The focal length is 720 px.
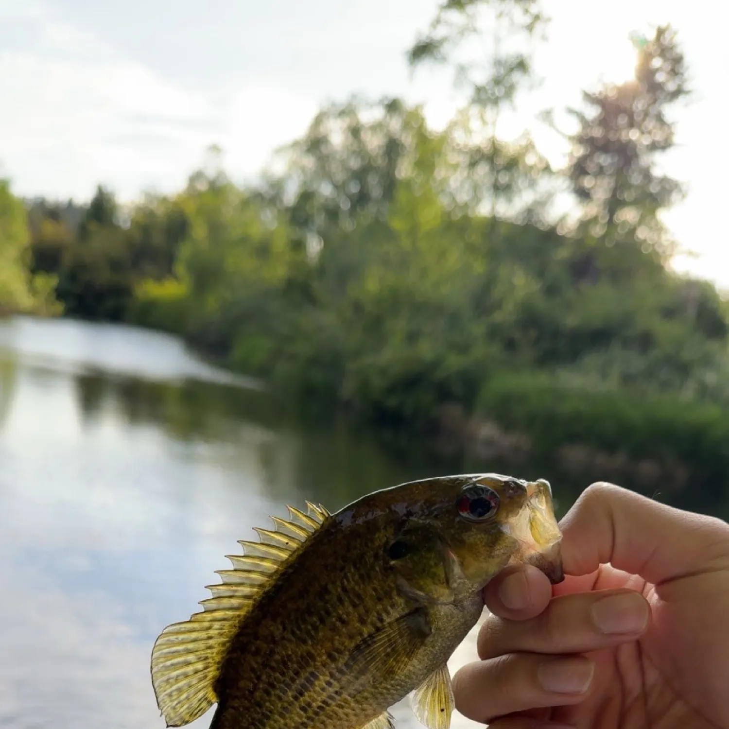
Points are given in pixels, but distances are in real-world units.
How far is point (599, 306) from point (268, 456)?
153 inches

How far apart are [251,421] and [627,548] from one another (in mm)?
6164

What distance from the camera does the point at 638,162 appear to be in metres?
6.74

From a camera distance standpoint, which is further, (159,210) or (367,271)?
(159,210)

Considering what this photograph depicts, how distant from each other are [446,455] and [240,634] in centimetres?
468

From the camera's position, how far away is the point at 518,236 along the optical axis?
27.3 ft

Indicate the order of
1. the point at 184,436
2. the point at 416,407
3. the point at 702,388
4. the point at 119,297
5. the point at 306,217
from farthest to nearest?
the point at 119,297 > the point at 306,217 > the point at 416,407 > the point at 184,436 > the point at 702,388

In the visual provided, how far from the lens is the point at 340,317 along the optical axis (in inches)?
387

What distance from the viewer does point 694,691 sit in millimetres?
838

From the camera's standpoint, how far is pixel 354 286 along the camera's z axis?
9.71 metres

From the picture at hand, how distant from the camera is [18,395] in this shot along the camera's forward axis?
650 centimetres

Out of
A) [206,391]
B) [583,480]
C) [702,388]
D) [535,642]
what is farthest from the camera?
[206,391]

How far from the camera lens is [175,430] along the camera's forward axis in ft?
19.2

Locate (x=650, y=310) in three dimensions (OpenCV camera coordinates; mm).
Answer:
(2688, -510, 6781)

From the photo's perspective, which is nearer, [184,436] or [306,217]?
[184,436]

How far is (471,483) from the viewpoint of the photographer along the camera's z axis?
0.63m

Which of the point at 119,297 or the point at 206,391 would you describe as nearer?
the point at 206,391

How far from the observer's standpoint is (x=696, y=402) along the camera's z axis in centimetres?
445

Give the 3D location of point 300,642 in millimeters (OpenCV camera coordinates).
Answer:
(-55, 236, 611)

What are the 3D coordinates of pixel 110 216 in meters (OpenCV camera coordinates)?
(-6.92, -4.04, 19.59)

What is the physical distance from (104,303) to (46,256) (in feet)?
7.47

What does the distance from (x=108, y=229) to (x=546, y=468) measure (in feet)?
56.4

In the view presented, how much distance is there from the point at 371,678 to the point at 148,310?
786 inches
